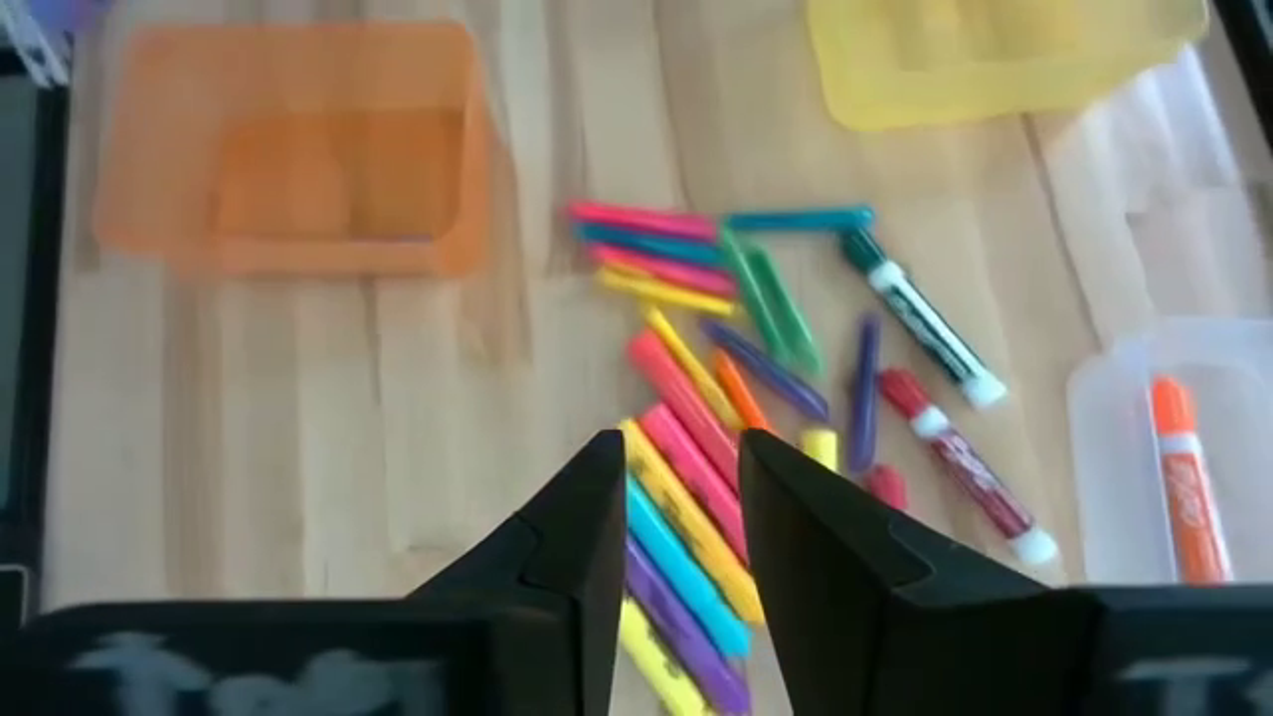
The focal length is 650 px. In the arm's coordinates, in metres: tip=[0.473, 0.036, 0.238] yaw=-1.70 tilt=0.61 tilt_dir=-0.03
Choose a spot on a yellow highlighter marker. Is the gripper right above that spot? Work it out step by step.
Yellow highlighter marker: pixel (669, 679)
Spot straight below the gripper: (682, 499)
Gap right in the image ≈ -0.007 m
Gap up in the image ≈ -0.085 m
Image right, in the arm's axes = (cos(yaw), sin(yaw)) = (cos(-1.70), sin(-1.70)) = (-0.129, -0.992)
Image up, in the arm's axes = (-sin(yaw), cos(yaw)) = (0.992, -0.129)
Move = gap right · image right + gap up · image up = -0.007 · (-0.129, -0.992) + (-0.085) · (0.992, -0.129) = (-0.083, 0.018) m
Target = tip + move = (0.473, 0.036) + (-0.083, 0.018) = (0.390, 0.054) m
Length of the move = √((-0.083)² + 0.018²) = 0.085 m
Lined up (within 0.02 m)? 0.085 ≥ 0.02, so no
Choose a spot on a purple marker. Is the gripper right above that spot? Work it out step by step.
Purple marker: pixel (780, 378)
Spot straight below the gripper: (682, 499)
Gap right in the image ≈ 0.055 m
Gap up in the image ≈ 0.065 m
Image right, in the arm's axes = (cos(yaw), sin(yaw)) = (cos(-1.70), sin(-1.70)) = (-0.129, -0.992)
Image up, in the arm's axes = (-sin(yaw), cos(yaw)) = (0.992, -0.129)
Move = gap right · image right + gap up · image up = 0.055 · (-0.129, -0.992) + 0.065 · (0.992, -0.129) = (0.057, -0.063) m
Target = tip + move = (0.473, 0.036) + (0.057, -0.063) = (0.530, -0.027) m
Length of the move = √(0.057² + (-0.063)²) = 0.085 m
Lined up (within 0.02 m)? 0.085 ≥ 0.02, so no
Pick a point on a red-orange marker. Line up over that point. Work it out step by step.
Red-orange marker: pixel (1204, 565)
Spot straight below the gripper: (682, 499)
Gap right in the image ≈ 0.258 m
Gap up in the image ≈ -0.032 m
Image right, in the arm's axes = (cos(yaw), sin(yaw)) = (cos(-1.70), sin(-1.70)) = (-0.129, -0.992)
Image up, in the arm's axes = (-sin(yaw), cos(yaw)) = (0.992, -0.129)
Move = gap right · image right + gap up · image up = 0.258 · (-0.129, -0.992) + (-0.032) · (0.992, -0.129) = (-0.065, -0.252) m
Target = tip + move = (0.473, 0.036) + (-0.065, -0.252) = (0.408, -0.216) m
Length of the move = √((-0.065)² + (-0.252)²) = 0.260 m
Lined up before the move (within 0.02 m)? 0.260 ≥ 0.02, so no
